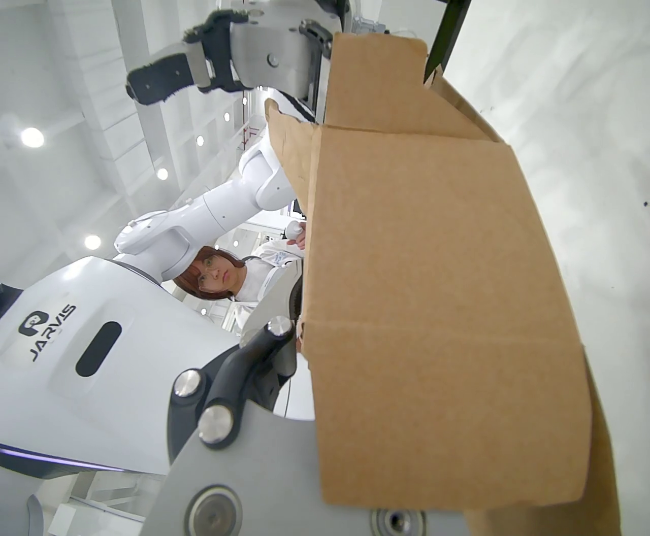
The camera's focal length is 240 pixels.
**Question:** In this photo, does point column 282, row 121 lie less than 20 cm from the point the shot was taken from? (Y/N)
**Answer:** Y.

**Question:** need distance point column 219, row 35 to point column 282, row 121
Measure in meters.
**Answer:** 0.084

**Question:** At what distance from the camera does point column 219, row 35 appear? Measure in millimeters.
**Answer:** 143

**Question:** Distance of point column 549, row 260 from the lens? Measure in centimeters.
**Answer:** 6.1

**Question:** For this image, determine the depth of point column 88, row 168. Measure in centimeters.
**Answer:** 348.7

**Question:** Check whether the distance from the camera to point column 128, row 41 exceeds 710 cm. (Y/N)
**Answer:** N.

